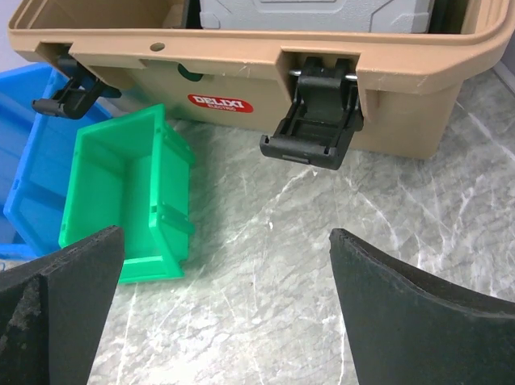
(1) How far in front of the end effector tip, along its axis, is the green bin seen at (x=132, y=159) (centimeters)? Number only.
Solution: 25.0
(2) How should I move, left or right, to get my gripper in line with the green bin?
Solution: left
